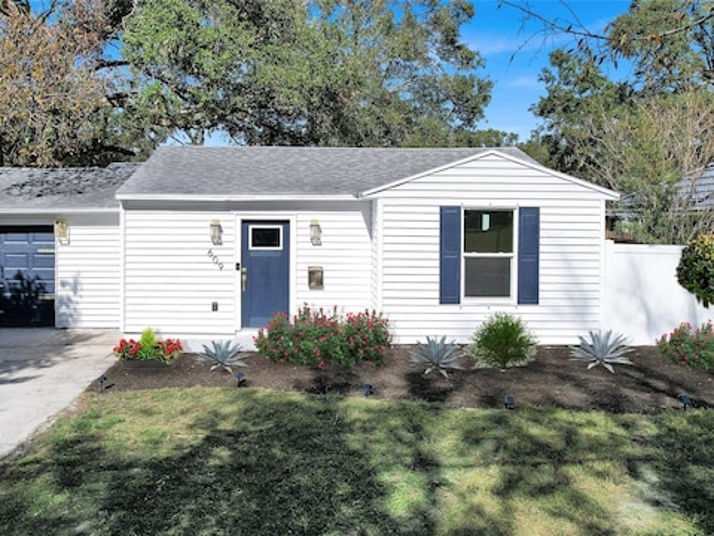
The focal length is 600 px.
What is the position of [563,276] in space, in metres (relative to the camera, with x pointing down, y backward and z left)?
(0.13, -9.56, -3.20)

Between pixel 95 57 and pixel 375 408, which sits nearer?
pixel 375 408

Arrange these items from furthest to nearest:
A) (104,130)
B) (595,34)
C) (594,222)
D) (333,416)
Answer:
(104,130)
(594,222)
(333,416)
(595,34)

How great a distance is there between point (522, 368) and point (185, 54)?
40.5 ft

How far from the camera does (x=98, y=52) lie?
17415mm

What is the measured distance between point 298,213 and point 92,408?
16.0ft

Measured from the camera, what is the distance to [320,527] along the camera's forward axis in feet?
12.8

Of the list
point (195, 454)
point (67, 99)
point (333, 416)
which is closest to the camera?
point (195, 454)

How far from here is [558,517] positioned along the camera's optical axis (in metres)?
4.14

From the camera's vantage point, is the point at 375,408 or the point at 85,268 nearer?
the point at 375,408

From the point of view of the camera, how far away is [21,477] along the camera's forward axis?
15.0ft

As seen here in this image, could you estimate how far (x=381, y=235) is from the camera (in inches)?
365

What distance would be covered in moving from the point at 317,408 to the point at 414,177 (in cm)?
427

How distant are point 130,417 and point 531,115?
27138 millimetres

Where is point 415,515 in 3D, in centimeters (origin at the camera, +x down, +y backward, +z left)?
(168, -409, -39)

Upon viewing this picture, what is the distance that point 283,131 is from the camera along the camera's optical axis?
1873 cm

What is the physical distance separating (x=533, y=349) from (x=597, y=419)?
238 centimetres

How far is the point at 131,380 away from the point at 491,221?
19.3ft

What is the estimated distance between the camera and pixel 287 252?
33.4ft

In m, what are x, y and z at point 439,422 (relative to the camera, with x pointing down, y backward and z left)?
(1.53, -6.00, -0.81)

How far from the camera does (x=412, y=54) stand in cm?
2558

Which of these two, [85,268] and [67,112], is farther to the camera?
[67,112]

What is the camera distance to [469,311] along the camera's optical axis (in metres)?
9.48
